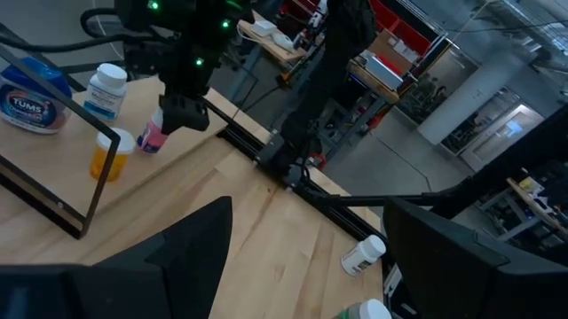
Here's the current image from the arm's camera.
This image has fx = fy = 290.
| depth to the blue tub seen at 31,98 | 0.354 m |
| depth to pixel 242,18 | 0.352 m |
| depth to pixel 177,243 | 0.068 m |
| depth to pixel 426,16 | 3.995 m |
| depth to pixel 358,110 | 3.302 m |
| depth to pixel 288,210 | 0.669 m |
